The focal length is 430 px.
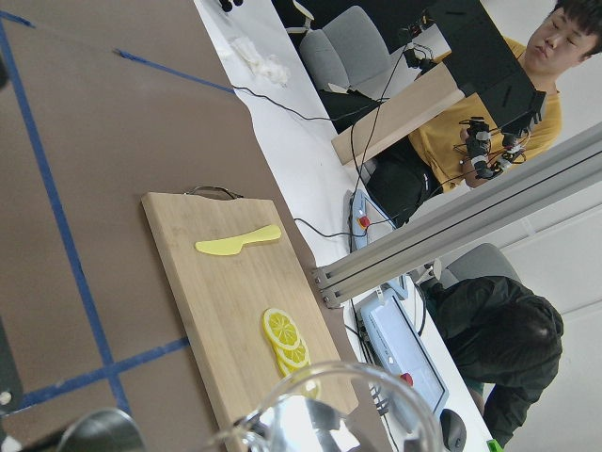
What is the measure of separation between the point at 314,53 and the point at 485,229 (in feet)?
6.827

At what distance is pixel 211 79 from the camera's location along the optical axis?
0.757 m

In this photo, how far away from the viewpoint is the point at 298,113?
127.6cm

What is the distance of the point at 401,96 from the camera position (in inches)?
49.62

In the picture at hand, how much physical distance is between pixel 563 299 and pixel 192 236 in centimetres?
227.4

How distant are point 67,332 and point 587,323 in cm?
246.0

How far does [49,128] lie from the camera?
44.8 cm

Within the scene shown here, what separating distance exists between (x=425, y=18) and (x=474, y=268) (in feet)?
3.987

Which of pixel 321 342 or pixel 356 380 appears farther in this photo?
pixel 356 380

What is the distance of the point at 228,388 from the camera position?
446 mm

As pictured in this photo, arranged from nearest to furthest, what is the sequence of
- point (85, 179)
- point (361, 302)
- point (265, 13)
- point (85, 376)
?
point (85, 376), point (85, 179), point (361, 302), point (265, 13)

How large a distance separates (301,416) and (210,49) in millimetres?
771

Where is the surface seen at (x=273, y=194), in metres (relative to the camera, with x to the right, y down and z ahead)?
(-0.049, -0.051, 0.737)

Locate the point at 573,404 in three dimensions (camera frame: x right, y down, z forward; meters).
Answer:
(1.390, 0.922, 2.219)

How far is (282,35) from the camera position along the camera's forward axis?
4.914ft

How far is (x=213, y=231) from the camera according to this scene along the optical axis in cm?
54.4

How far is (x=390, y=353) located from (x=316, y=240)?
0.297 m

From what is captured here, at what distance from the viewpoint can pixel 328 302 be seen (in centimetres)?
68.2

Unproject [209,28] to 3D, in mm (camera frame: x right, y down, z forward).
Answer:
(-231, -488, 1084)

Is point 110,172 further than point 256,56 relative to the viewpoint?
No

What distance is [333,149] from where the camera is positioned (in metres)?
1.359

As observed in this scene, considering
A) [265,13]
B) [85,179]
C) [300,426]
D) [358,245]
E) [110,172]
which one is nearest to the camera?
[300,426]
